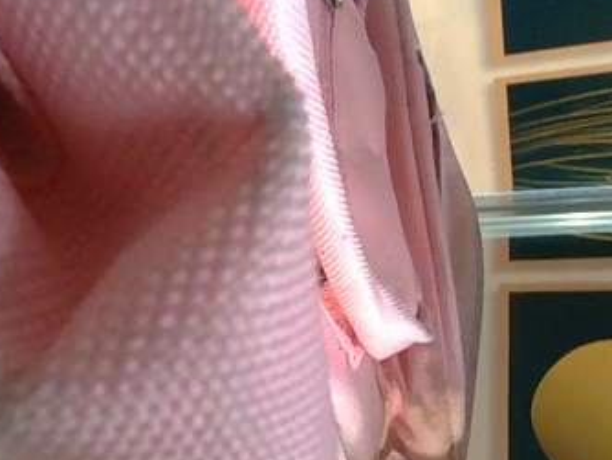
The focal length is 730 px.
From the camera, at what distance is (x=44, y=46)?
0.163 ft

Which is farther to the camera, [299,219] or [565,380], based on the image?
[565,380]

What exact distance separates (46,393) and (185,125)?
0.068 feet

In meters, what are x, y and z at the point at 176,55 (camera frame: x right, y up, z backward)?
(-0.009, 0.012, -0.050)

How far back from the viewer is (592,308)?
0.918 meters

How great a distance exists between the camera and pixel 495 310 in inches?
37.17

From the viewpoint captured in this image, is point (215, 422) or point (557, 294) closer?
point (215, 422)

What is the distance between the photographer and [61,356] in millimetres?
45

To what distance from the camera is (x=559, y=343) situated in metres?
0.906

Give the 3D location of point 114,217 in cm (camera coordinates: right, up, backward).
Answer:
(-1.4, 0.1, -5.3)

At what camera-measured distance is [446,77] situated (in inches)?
31.19

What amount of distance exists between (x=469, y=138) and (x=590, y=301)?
0.822 feet

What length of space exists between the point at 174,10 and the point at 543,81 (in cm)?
78.9

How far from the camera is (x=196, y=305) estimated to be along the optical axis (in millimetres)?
46

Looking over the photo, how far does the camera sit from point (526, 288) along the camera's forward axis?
0.950m

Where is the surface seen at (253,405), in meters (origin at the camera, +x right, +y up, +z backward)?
(-0.004, -0.012, -0.049)

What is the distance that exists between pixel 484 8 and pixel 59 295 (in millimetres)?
707

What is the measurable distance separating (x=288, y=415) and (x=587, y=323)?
92.8 cm

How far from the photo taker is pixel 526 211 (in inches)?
38.53

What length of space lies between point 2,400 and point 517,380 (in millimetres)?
909

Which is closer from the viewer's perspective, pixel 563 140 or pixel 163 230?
pixel 163 230
